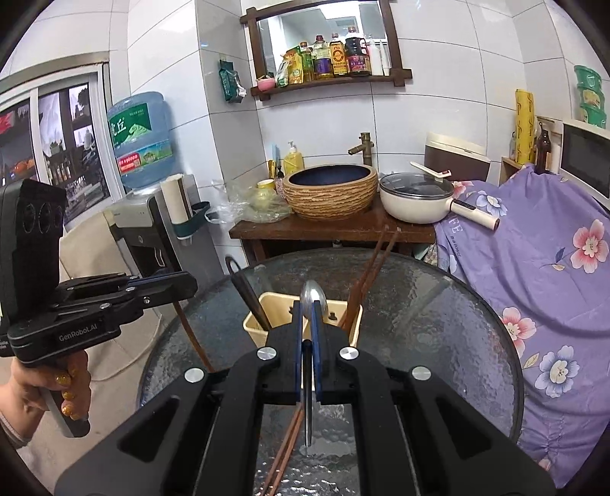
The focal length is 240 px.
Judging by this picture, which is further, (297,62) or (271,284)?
(297,62)

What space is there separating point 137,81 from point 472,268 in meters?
1.647

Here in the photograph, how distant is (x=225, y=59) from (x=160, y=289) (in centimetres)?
111.3

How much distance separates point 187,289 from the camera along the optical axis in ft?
0.507

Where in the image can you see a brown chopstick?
(190, 336)

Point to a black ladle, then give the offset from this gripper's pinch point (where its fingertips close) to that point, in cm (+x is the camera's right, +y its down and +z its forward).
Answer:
(243,285), offset (-7.0, 0.8, 12.7)

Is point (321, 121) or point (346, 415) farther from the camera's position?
point (321, 121)

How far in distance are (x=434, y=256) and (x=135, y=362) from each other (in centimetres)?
148.3

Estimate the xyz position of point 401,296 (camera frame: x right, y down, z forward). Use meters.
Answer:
(0.223, 0.115, 0.498)

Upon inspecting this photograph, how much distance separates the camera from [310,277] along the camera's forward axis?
2.012 ft

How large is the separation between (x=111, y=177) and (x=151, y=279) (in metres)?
1.125

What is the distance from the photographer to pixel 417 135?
3.100 ft

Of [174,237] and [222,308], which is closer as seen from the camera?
[222,308]

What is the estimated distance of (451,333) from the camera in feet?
1.239

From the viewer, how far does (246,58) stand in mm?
914

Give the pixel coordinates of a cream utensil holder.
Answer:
(266, 303)

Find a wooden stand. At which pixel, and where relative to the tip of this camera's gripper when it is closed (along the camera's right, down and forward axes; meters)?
(305, 229), offset (0.003, -0.099, 0.725)

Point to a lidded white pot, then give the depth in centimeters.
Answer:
[415, 198], 68.0 centimeters

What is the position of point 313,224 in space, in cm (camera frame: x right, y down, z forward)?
(3.5, -8.1, 87.2)

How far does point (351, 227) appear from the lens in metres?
0.812

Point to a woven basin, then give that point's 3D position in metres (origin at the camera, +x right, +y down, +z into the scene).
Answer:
(332, 191), at (0.094, -0.186, 0.776)

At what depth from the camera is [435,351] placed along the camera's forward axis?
1.163 ft

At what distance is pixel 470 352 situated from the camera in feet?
1.077
